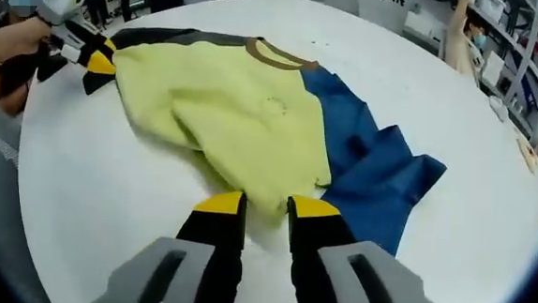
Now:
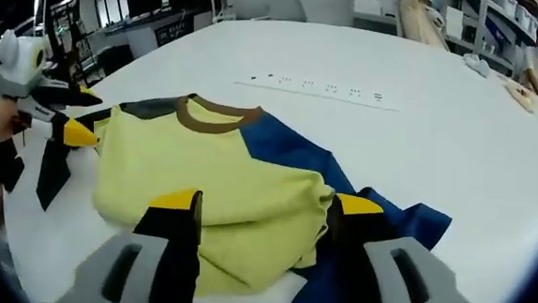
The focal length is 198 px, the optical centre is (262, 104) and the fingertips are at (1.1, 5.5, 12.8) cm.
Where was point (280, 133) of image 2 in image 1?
[330, 82]
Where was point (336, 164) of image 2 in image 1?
[369, 113]
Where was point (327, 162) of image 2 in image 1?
[361, 110]
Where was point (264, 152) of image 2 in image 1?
[317, 90]
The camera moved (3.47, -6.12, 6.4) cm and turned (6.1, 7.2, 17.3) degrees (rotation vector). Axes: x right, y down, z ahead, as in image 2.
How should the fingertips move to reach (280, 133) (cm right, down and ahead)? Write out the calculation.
Same point in image 1: (330, 82)
Lens distortion: too large to triangulate
Depth by eye ≈ 23.3 cm
Right of the camera = (x − centre x) × depth / focal length = (280 − 262) × 23.3 / 198 = 2.1 cm
Down from the camera = (y − centre y) × depth / focal length = (133 − 104) × 23.3 / 198 = 3.4 cm
Offset = (right, down, depth) − fingertips = (2.1, 3.4, 23.3) − (1.1, 5.5, 12.8) = (1.0, -2.1, 10.5) cm
Between the fingers? no
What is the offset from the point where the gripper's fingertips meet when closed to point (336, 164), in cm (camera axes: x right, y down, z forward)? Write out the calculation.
Same point in image 1: (369, 113)
Lens distortion: too large to triangulate
Depth by eye ≈ 18.7 cm
Right of the camera ≈ 7.7 cm
Down from the camera ≈ 6.2 cm
Offset = (right, down, depth) − fingertips = (7.7, 6.2, 18.7) − (1.1, 5.5, 12.8) = (6.6, 0.7, 5.9) cm
Between the fingers? no
